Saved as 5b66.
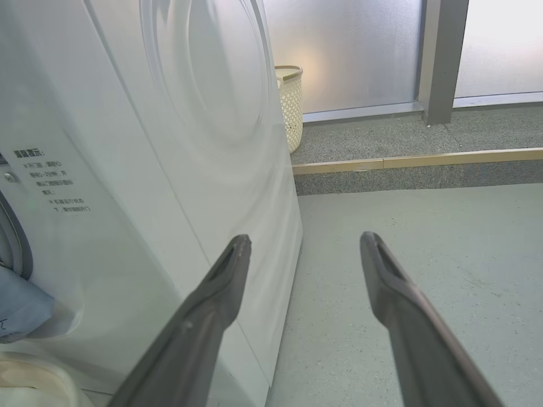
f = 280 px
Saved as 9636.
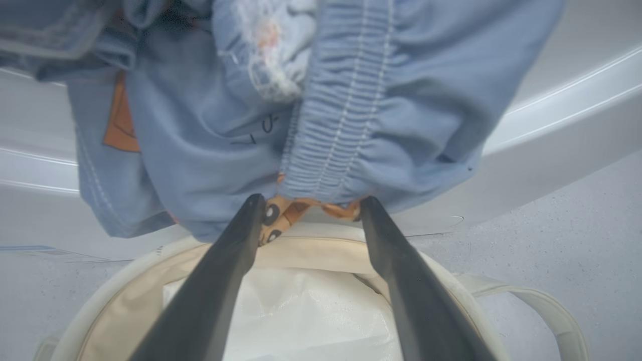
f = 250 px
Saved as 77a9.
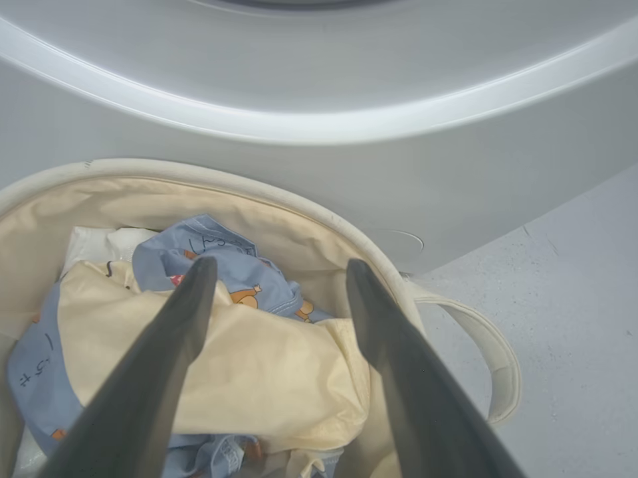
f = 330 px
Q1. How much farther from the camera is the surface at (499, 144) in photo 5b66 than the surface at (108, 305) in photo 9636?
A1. 0.607m

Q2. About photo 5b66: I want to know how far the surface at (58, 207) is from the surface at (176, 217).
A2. approximately 0.084m

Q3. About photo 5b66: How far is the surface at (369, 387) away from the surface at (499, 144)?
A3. approximately 0.843m

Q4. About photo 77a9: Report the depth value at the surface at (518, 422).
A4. approximately 0.466m

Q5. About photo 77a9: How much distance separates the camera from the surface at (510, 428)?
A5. approximately 0.460m

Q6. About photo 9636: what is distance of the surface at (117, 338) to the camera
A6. approximately 0.202m

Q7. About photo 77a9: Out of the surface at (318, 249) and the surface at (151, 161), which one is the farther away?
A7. the surface at (318, 249)

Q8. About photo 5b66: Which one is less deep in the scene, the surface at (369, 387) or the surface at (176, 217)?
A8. the surface at (176, 217)

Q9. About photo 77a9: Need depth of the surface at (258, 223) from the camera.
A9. approximately 0.254m

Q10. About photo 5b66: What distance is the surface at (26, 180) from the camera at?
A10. approximately 0.207m

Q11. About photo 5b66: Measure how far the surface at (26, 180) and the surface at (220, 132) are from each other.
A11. approximately 0.188m

